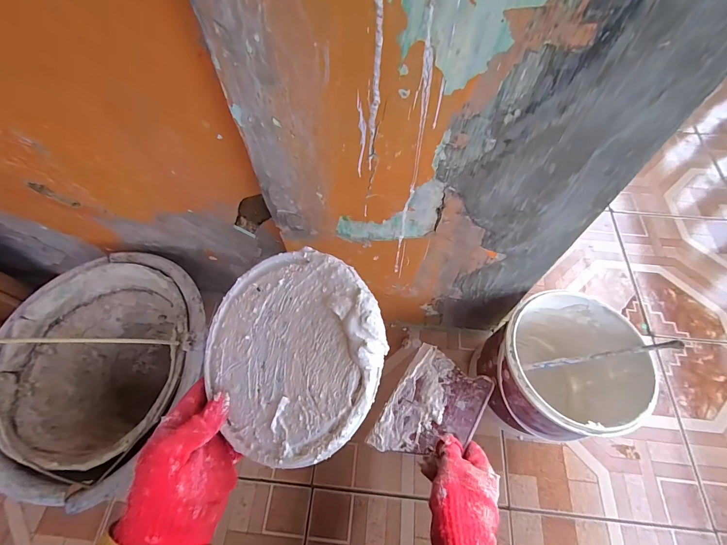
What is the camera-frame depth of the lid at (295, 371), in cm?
28.0
